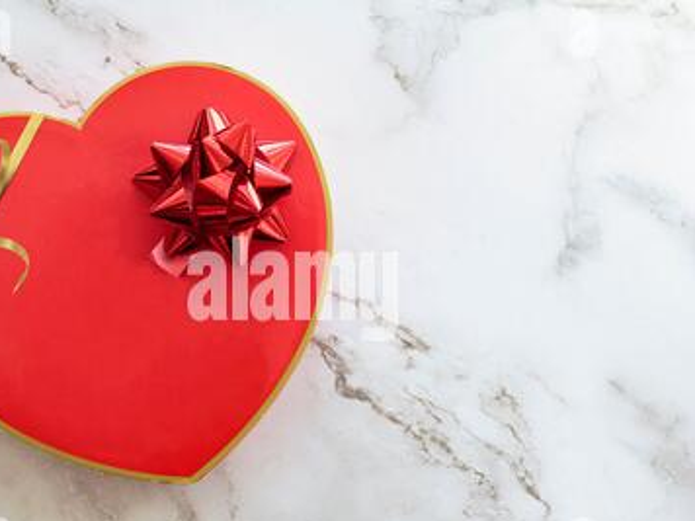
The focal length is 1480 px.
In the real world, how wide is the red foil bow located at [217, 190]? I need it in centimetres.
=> 8.2
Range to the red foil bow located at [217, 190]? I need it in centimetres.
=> 73.1
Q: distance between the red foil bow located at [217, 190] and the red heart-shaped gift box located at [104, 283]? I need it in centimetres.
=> 8.1
